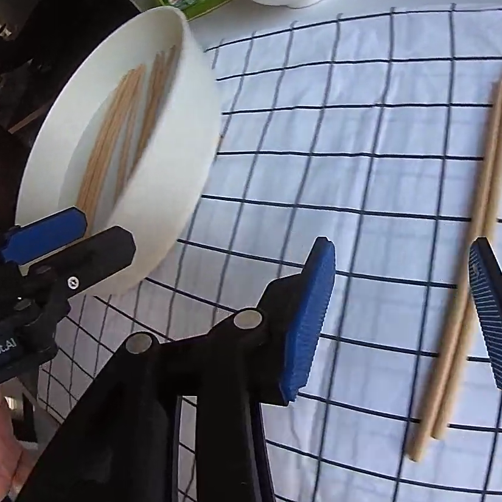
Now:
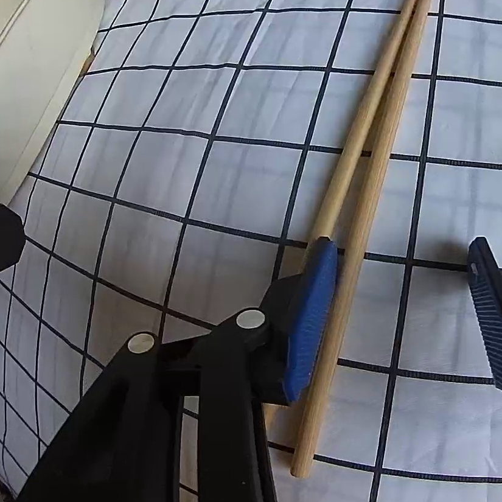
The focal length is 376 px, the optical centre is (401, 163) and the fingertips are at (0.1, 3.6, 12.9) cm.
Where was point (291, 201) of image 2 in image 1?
[432, 257]
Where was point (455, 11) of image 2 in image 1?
out of view
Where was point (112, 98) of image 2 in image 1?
[257, 179]
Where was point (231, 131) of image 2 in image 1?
[377, 207]
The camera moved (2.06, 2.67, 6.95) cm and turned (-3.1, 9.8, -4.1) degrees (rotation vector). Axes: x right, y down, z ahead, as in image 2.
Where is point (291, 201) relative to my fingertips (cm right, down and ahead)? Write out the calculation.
Same point in image 1: (432, 257)
Lens distortion: small
Without the rotation = (432, 257) rotated by (3.1, -9.8, 4.1) degrees = (362, 235)
Shift in x = 362 − 291 = 71 px
Pixels from centre = 362 − 401 = -39 px
Depth = (focal length × move right − pixels from centre × move ahead) / shift = (376 × 2.06 − (-39) × 6.95) / 71 = (774.56 − (-271.05)) / 71 = 1045.61 / 71 = 14.7 cm
Right of the camera ≈ -4.5 cm
Down from the camera ≈ 1.6 cm
From the fingertips = (right, down, depth) − fingertips = (-4.5, 1.6, 14.7) − (0.1, 3.6, 12.9) = (-4.6, -2.0, 1.8) cm
Between the fingers? no
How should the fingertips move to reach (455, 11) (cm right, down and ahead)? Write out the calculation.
Same point in image 1: out of view, so can't triangulate
Estimated depth ≈ 17.3 cm
Right of the camera ≈ 2.7 cm
Down from the camera ≈ -7.5 cm
From the fingertips = (right, down, depth) − fingertips = (2.7, -7.5, 17.3) − (0.1, 3.6, 12.9) = (2.6, -11.1, 4.4) cm
Between the fingers? no
